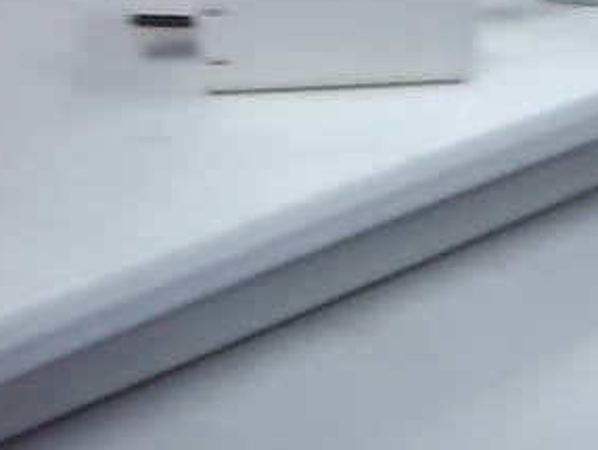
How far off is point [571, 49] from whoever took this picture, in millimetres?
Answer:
249mm.
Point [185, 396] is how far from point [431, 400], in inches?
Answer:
I'd say 2.3in.
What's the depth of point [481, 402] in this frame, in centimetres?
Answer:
It's 22.1cm away.
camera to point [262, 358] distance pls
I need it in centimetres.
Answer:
The depth is 23.6cm.
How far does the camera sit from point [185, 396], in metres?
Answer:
Roughly 0.229m from the viewpoint.
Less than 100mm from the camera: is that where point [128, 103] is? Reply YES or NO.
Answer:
NO
